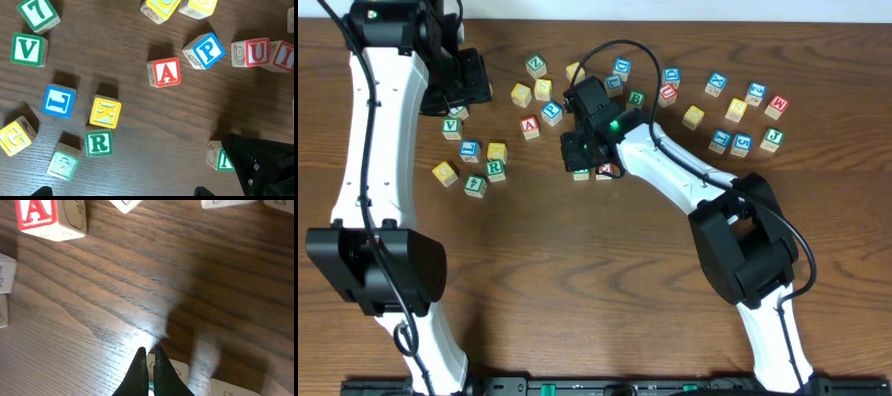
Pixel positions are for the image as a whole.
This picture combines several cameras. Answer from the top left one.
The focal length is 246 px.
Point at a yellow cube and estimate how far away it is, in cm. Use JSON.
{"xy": [104, 111], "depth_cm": 27.1}
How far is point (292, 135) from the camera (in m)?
0.34
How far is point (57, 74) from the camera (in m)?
0.29
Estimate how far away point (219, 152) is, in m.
0.30
